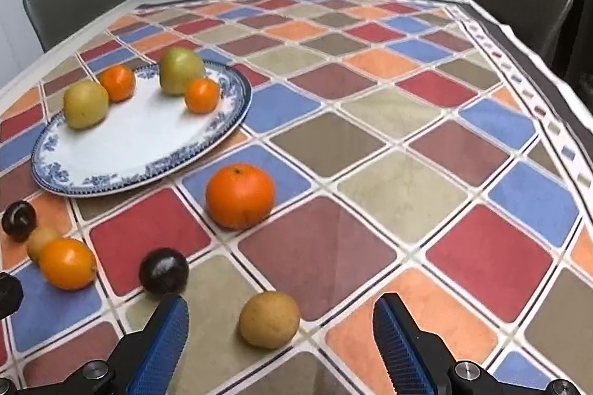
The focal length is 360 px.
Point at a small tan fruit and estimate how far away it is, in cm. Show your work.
Pixel: (270, 317)
Edge pixels: (239, 320), (300, 320)
Apparent size = 300 - 239 = 61 px
Actual size ≈ 2.7 cm
Depth = focal length · actual size / apparent size = 360 · 2.7 / 61 = 15.9 cm
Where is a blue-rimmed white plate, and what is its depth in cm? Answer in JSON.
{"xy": [146, 136], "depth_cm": 29.4}
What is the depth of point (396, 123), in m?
0.285
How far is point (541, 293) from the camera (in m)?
0.165
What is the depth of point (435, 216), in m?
0.213
